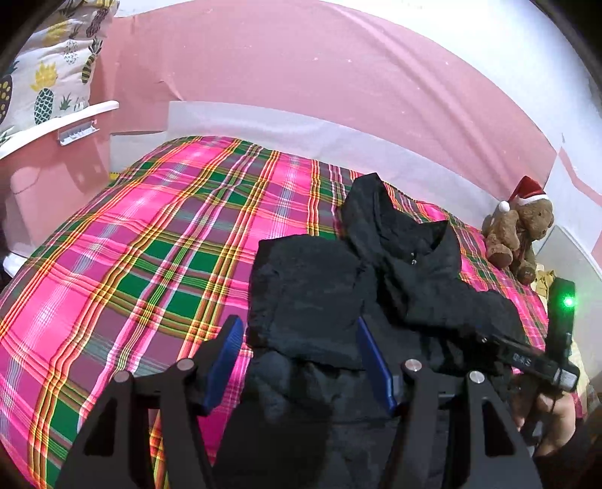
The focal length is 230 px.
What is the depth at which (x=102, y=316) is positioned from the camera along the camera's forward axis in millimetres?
188

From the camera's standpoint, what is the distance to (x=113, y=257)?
0.824 feet

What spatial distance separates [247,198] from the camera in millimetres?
468

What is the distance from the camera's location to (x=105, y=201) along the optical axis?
33.9 centimetres

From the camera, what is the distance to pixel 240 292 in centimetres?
29.1

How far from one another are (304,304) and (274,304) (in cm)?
3.3

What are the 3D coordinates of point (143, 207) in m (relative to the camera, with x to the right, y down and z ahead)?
(-0.280, -0.092, 0.346)

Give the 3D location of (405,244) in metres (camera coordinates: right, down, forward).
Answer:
(0.208, -0.026, 0.412)

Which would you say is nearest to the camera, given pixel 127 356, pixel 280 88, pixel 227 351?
pixel 227 351

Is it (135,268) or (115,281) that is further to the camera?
(135,268)

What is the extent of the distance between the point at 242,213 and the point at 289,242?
0.590ft

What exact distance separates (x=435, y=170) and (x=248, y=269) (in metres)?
0.794

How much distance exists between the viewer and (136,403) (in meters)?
0.052

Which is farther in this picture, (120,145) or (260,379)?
(120,145)

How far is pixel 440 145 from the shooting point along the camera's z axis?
65.7 centimetres

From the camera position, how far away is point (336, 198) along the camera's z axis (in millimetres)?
581

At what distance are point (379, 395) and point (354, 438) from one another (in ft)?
0.434
